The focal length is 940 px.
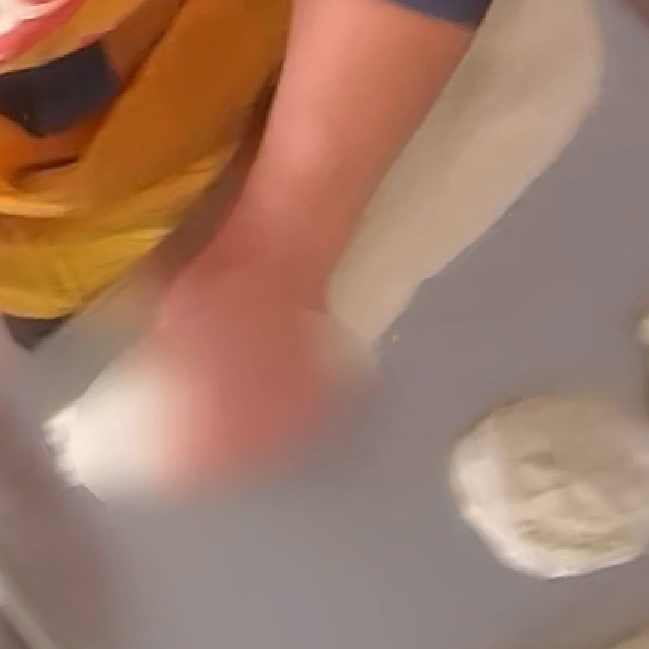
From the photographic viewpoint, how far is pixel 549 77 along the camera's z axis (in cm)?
49.9

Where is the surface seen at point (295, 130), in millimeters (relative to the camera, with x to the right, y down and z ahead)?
(-13, -84, 401)

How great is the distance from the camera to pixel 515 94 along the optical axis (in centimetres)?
49.8

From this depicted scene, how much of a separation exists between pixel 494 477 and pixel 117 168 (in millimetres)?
275

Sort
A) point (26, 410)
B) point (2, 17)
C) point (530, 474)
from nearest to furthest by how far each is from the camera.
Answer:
point (2, 17), point (530, 474), point (26, 410)

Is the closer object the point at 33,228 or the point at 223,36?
the point at 223,36

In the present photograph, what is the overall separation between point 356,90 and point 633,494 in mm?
247

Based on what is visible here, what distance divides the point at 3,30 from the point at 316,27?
0.485ft

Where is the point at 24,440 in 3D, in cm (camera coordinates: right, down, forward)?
(-22.5, 8.6, 71.2)

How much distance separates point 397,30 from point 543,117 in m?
0.150

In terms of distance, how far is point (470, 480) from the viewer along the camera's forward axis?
51.2 centimetres

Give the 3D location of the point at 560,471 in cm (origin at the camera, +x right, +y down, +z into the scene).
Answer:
(11.9, 7.4, 48.0)

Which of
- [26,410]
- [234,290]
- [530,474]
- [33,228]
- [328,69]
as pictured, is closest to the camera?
[328,69]

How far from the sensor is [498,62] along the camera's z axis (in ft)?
1.631

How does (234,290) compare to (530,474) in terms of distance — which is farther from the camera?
(530,474)

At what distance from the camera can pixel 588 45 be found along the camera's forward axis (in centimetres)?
51.2

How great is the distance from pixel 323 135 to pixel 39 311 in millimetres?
428

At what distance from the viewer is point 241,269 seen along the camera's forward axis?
43.7 centimetres

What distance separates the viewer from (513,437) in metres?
0.501

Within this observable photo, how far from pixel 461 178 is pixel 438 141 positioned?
0.025 metres

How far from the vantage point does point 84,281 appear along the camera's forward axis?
72.4 cm

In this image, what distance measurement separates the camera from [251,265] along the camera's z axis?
434 mm
